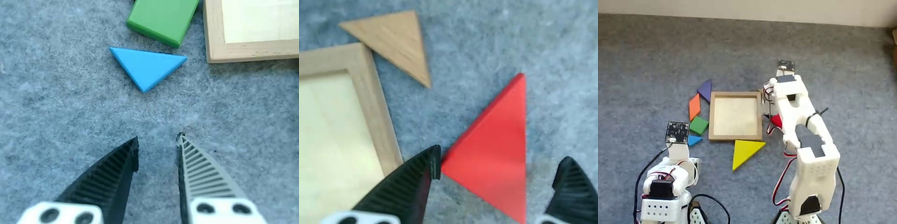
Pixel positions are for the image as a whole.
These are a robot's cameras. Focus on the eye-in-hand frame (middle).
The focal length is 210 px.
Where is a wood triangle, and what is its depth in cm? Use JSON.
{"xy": [395, 39], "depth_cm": 9.1}
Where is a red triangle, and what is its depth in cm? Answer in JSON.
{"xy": [495, 149], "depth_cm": 11.2}
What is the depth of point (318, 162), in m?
0.126
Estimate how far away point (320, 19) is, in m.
0.097
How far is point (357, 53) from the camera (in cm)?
9.3
